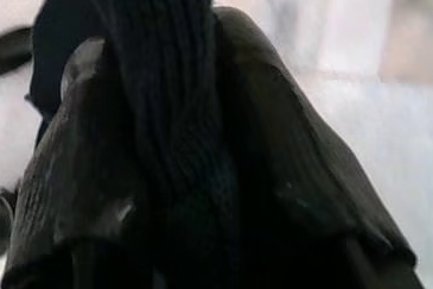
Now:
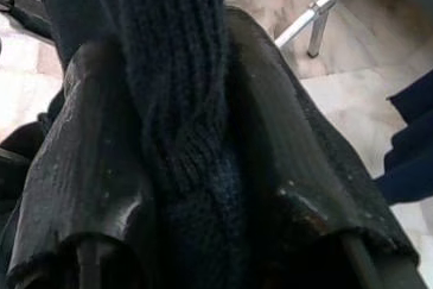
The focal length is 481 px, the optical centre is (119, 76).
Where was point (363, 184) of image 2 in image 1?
on the gripper
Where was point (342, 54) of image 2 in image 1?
out of view
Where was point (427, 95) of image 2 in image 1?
out of view
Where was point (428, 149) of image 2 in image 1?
out of view
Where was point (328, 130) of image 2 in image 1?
on the gripper
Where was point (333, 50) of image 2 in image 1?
out of view
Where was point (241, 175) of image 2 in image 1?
on the gripper
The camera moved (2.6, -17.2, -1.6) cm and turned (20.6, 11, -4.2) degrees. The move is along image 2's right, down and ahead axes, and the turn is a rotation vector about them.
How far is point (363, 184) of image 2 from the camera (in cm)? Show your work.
Same point in image 1: it moves with the camera, so can't triangulate
Estimated depth: about 6.0 cm
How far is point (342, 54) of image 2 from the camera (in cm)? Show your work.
Same point in image 1: out of view, so can't triangulate
Estimated depth: about 121.0 cm
